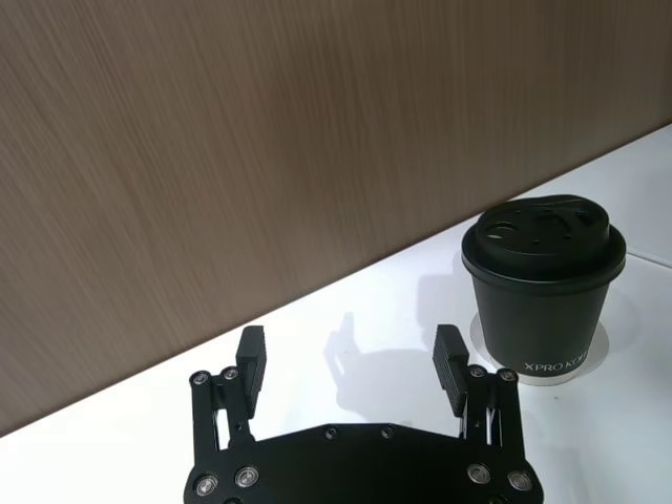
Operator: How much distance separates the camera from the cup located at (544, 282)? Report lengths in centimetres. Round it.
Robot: 21 centimetres
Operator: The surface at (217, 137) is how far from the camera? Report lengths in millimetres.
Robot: 323 millimetres
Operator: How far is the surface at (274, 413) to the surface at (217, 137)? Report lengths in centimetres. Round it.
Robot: 21 centimetres
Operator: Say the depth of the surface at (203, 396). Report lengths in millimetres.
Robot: 146 millimetres
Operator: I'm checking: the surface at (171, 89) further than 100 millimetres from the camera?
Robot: yep
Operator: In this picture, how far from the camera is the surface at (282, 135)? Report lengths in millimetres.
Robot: 346 millimetres
